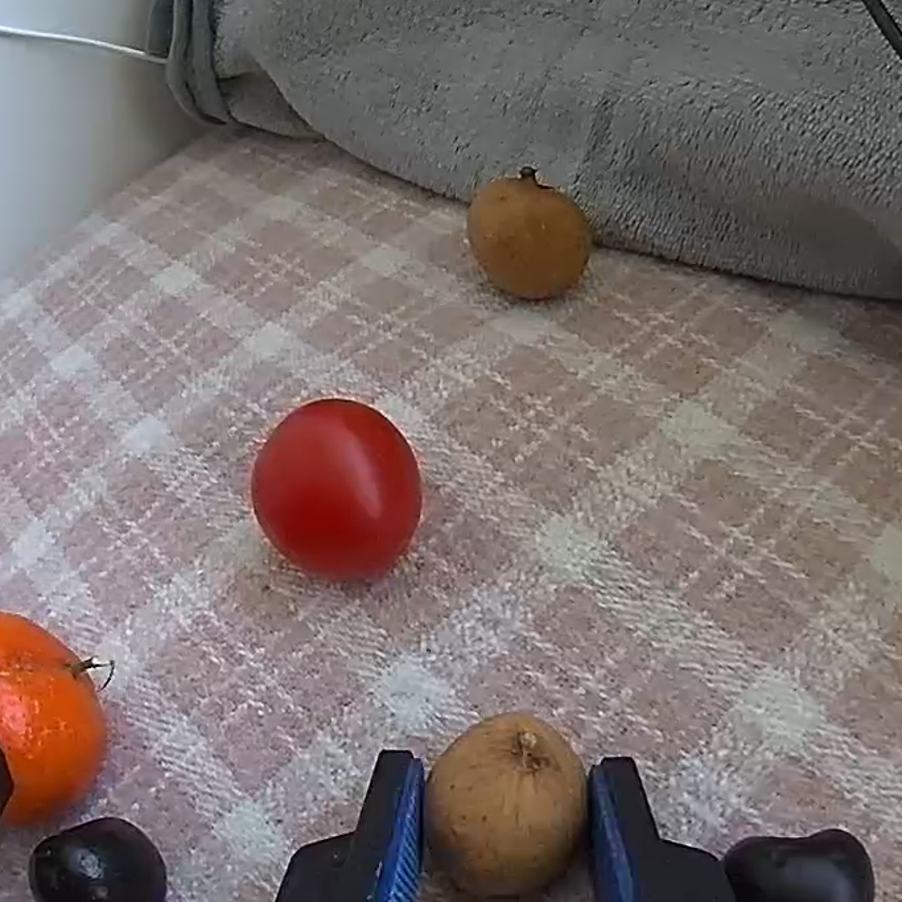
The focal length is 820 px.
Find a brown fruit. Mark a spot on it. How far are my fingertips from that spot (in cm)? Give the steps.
Where the fingertips would meet: at (501, 797), depth ≈ 12.9 cm
Brown fruit: at (505, 804), depth ≈ 10.9 cm
Ahead = object depth - fingertip depth = 10.9 - 12.9 = -2.0 cm
Right of the fingertips ≈ 0.0 cm
Down from the fingertips ≈ -0.5 cm
Total distance = √(ahead² + right² + down²) = √((-2.0)² + 0.0² + (-0.5)²) = 2.1 cm
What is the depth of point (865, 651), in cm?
13.1
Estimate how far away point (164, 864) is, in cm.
12.7
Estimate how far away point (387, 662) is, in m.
0.144
